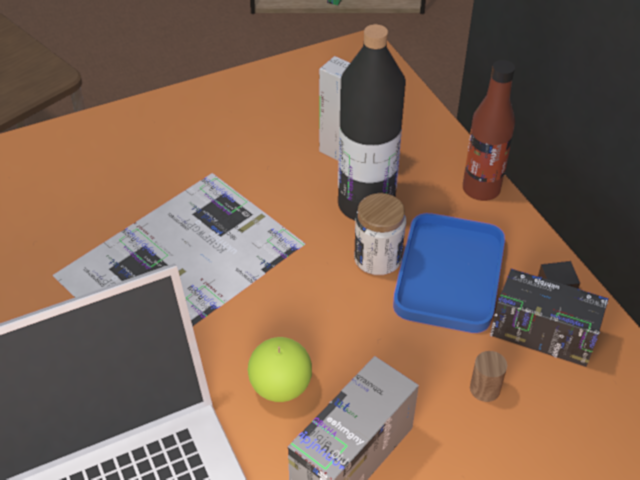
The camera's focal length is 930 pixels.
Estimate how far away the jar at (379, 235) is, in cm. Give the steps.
Physical size: about 11.5 cm
Edges: (378, 274), (381, 194)
Size in the image = sqrt((381 - 378)^2 + (274 - 194)^2) = 80 px
Distance = focal length * physical size / size in the image = 930 * 11.5 / 80 = 133.7 cm
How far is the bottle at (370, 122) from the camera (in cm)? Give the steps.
Physical size: about 8.5 cm
Edges: (339, 122), (401, 123)
Size in the image = sqrt((401 - 339)^2 + (123 - 122)^2) = 62 px
Distance = focal length * physical size / size in the image = 930 * 8.5 / 62 = 127.5 cm
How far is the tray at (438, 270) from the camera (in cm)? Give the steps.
Physical size: about 13.6 cm
Edges: (402, 263), (497, 281)
Size in the image = sqrt((497 - 402)^2 + (281 - 263)^2) = 97 px
Distance = focal length * physical size / size in the image = 930 * 13.6 / 97 = 130.4 cm
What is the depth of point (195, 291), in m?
1.300
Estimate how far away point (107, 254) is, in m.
1.346
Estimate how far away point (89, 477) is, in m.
1.095
